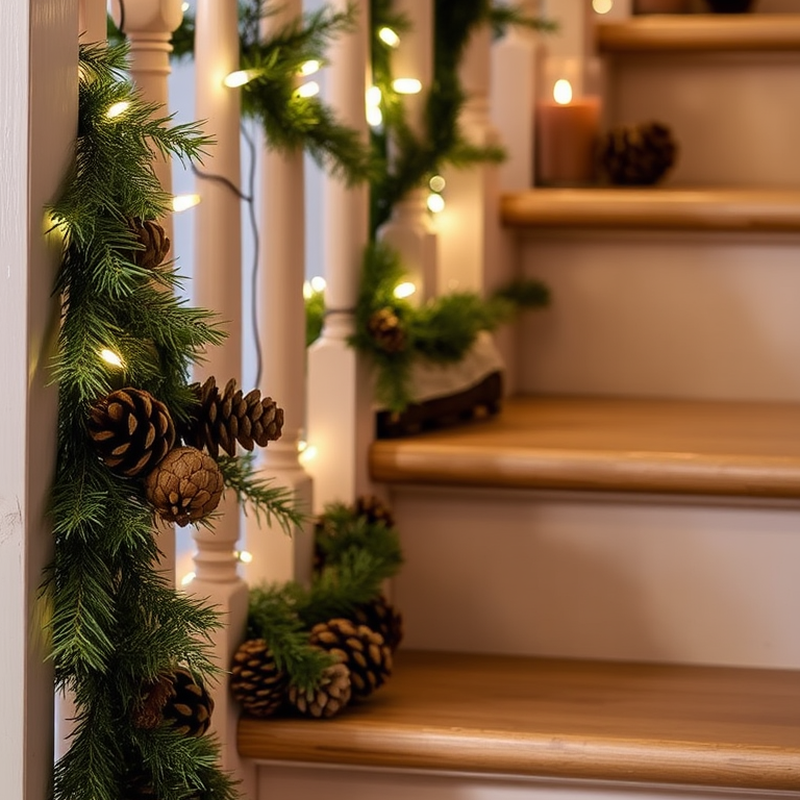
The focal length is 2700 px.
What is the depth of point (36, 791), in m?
1.69
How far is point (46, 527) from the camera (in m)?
1.68
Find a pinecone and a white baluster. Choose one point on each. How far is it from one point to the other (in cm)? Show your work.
Pinecone: at (231, 420), depth ≈ 174.6 cm
White baluster: at (221, 224), depth ≈ 196.5 cm
Gap across the image ≈ 13.0 cm
Depth gap = 196.5 - 174.6 = 21.9 cm
Distance = sqrt(gap across the image^2 + depth gap^2) = sqrt(13.0^2 + 21.9^2) = 25.5 cm
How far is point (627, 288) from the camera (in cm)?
251.7
